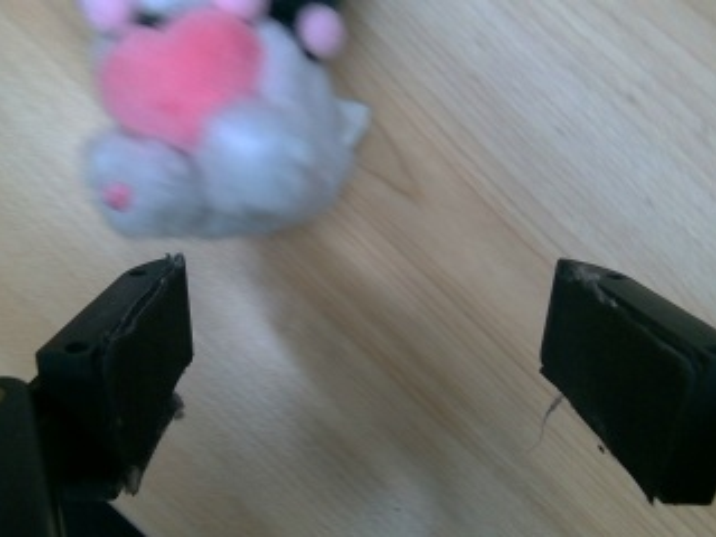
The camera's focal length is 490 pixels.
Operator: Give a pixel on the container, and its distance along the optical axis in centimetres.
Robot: I can't tell, because I don't see any container.
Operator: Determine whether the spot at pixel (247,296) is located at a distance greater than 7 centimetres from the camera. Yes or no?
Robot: yes
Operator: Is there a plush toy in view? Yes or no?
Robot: yes
